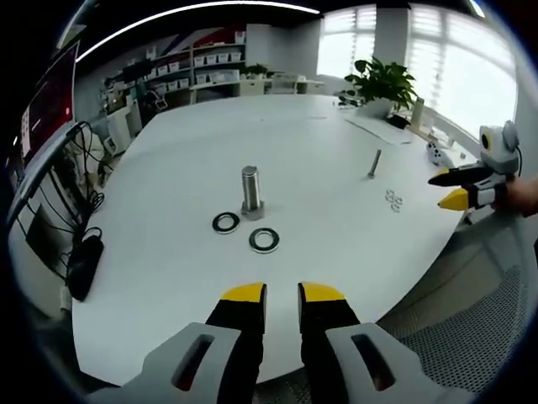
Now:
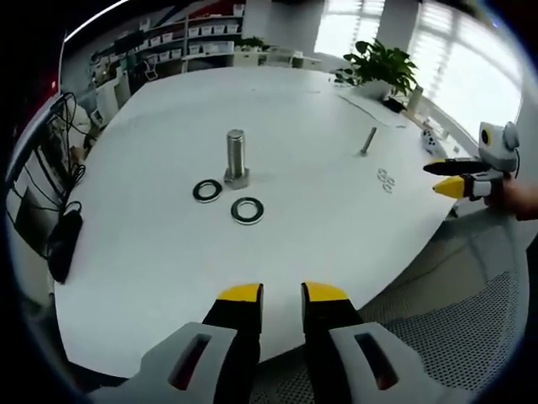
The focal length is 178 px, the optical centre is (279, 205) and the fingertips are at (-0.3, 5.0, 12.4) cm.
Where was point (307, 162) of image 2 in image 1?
[317, 191]
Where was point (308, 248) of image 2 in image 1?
[321, 272]
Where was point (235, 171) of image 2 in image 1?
[251, 204]
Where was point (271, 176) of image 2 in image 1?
[284, 206]
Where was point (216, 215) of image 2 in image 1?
[235, 246]
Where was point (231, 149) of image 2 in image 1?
[246, 184]
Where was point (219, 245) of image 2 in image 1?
[239, 272]
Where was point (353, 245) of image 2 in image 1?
[363, 265]
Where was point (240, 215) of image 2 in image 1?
[257, 245]
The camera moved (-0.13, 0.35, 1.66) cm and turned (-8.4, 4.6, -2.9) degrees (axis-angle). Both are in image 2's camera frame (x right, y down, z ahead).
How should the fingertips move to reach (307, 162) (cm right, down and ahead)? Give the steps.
Same point in image 1: (317, 191)
Lens distortion: small
With the camera's turn undone = (317, 191) rotated by (8.4, -4.6, 2.9) degrees = (304, 166)
Shift in y = 166 - 162 = 4 px, too small to triangulate
Depth by eye ≈ 26.7 cm
Right of the camera = (x - centre x) · depth / focal length = (307 - 279) · 26.7 / 178 = 4.2 cm
Down from the camera = (y - centre y) · depth / focal length = (162 - 205) · 26.7 / 178 = -6.4 cm
Offset = (right, down, depth) - fingertips = (4.2, -6.4, 26.7) - (-0.3, 5.0, 12.4) = (4.5, -11.4, 14.3) cm
Between the fingers? no
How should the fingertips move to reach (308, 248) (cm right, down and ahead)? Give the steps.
Same point in image 1: (321, 272)
Lens distortion: small
With the camera's turn undone = (321, 272) rotated by (8.4, -4.6, 2.9) degrees = (302, 244)
Shift in x = 302 - 308 = -6 px, too small to triangulate
Depth by eye ≈ 17.9 cm
Right of the camera ≈ 3.0 cm
Down from the camera ≈ 4.5 cm
Offset = (right, down, depth) - fingertips = (3.0, 4.5, 17.9) - (-0.3, 5.0, 12.4) = (3.3, -0.5, 5.5) cm
Between the fingers? no
